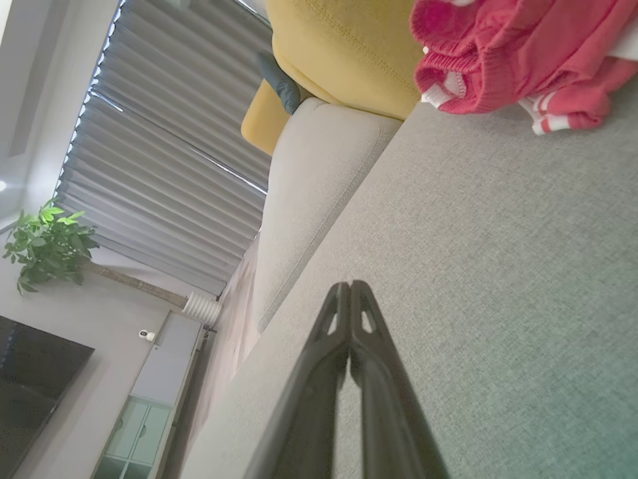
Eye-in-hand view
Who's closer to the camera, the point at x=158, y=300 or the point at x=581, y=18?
point at x=581, y=18
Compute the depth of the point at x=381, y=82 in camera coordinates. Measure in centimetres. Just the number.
55.2
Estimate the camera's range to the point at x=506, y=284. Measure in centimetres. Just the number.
15.6
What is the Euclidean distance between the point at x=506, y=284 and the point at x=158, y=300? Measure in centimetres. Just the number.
401.4
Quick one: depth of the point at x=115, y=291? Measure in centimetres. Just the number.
346.3
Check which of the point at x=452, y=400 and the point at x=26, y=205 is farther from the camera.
point at x=26, y=205
